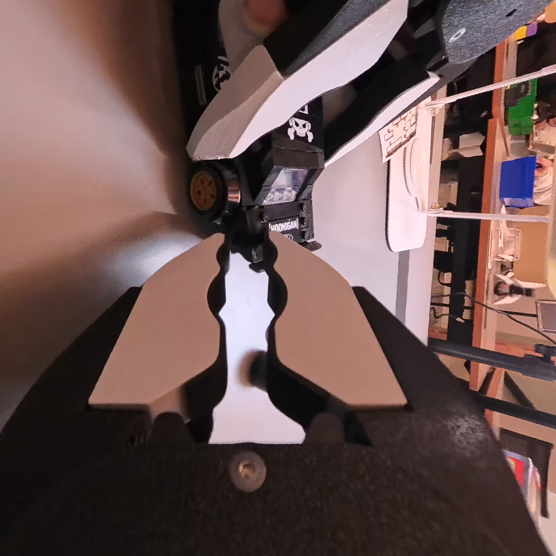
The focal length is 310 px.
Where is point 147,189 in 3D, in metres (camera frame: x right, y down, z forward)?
(-0.057, -0.039, 0.125)

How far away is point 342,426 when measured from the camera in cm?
6.6

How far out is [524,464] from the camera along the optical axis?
1.504 feet

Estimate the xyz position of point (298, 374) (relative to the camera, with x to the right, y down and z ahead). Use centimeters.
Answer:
(0.4, 2.1, 7.1)

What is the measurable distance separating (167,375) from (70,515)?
0.03 m

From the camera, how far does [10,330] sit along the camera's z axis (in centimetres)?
9.3

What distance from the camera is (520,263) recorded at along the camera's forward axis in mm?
1574

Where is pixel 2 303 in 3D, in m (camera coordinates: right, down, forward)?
(-0.089, 0.008, 0.090)

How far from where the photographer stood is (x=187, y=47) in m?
0.12

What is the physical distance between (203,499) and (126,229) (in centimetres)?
10.4

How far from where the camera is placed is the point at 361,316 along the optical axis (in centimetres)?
8.8

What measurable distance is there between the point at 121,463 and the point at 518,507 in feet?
0.21

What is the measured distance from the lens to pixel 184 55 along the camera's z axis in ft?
0.41

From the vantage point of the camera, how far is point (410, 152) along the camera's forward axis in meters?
0.39

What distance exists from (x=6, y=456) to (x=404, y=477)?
0.07 metres

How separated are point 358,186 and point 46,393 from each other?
0.29 metres

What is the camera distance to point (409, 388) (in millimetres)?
71

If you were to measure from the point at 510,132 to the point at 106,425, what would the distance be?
7.305 ft
